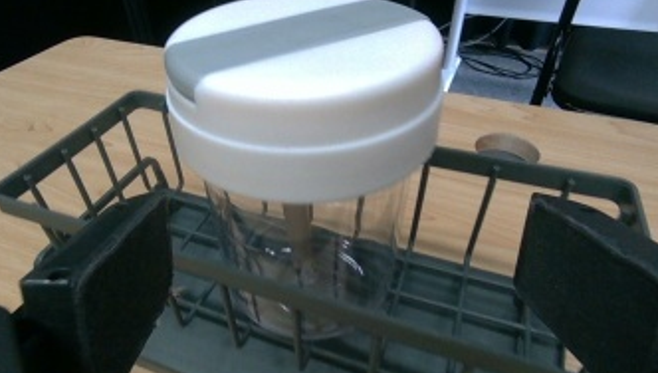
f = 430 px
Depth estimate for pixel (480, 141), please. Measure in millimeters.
I'd say 369 mm.
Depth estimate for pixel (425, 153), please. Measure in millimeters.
I'd say 123 mm.
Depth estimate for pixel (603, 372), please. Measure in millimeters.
I'd say 73 mm.
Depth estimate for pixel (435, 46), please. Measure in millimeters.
I'd say 118 mm.
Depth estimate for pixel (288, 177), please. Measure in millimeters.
I'd say 106 mm.
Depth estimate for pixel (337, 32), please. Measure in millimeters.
I'd say 124 mm.
